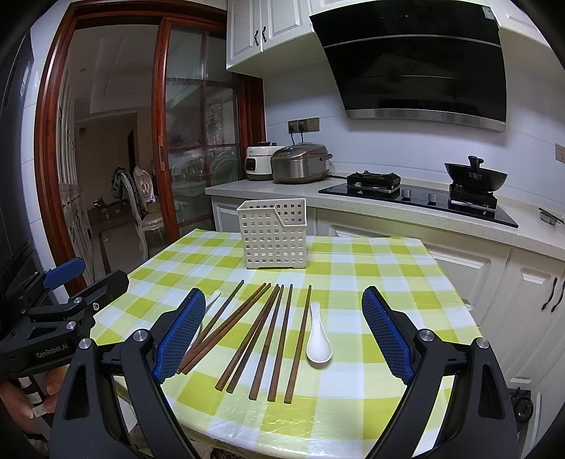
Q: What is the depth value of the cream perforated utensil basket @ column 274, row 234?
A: 472 mm
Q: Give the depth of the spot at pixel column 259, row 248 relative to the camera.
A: 487 mm
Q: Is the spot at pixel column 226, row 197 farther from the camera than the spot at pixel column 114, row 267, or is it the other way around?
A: the spot at pixel column 114, row 267
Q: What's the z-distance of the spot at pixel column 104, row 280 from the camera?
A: 111 mm
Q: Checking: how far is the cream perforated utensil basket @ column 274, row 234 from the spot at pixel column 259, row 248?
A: 48 mm
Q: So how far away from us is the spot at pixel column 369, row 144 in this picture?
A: 1134 mm
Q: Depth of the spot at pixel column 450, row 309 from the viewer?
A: 305 mm
